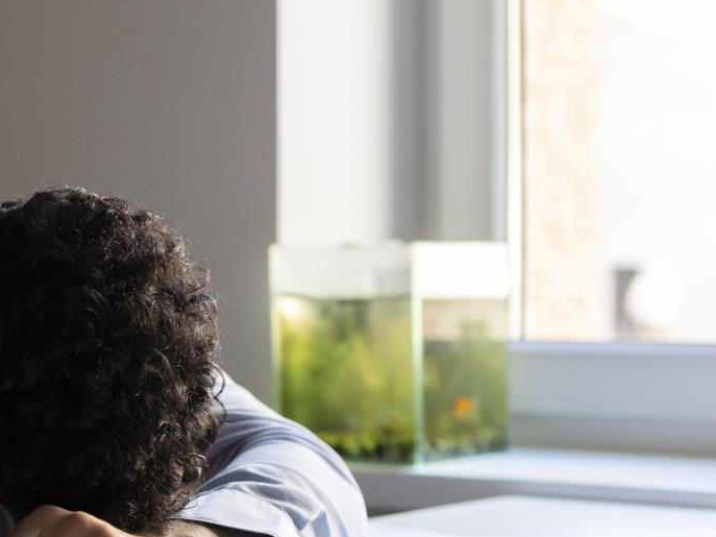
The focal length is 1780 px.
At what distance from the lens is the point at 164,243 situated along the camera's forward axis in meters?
1.17

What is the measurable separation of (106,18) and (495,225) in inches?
22.2

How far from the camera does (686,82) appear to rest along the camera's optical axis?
220 cm

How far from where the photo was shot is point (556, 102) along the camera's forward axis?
2.29m

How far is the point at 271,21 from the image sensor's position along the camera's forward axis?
6.96 ft

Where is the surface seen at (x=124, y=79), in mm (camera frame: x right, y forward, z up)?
(-296, 2248, 240)

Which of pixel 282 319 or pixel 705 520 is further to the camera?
pixel 282 319

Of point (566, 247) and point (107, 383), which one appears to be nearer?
point (107, 383)

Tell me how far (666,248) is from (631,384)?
180 millimetres

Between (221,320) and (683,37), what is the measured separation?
661 mm

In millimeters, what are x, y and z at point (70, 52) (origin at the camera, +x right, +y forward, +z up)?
(-373, 2292, 280)

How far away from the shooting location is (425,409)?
6.65 feet

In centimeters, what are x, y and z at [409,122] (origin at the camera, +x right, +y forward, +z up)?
(7, 234, 19)

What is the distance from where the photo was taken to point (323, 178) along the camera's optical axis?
7.23 ft

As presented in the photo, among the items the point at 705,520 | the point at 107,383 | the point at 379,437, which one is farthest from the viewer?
the point at 379,437

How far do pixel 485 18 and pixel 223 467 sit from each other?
109 centimetres

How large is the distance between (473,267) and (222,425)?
792 millimetres

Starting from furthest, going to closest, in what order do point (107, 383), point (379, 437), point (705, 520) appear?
point (379, 437) > point (705, 520) > point (107, 383)

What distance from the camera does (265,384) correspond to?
7.12ft

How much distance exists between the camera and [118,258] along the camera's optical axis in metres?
1.13

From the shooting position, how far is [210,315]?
3.88 ft

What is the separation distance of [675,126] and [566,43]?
0.60 feet
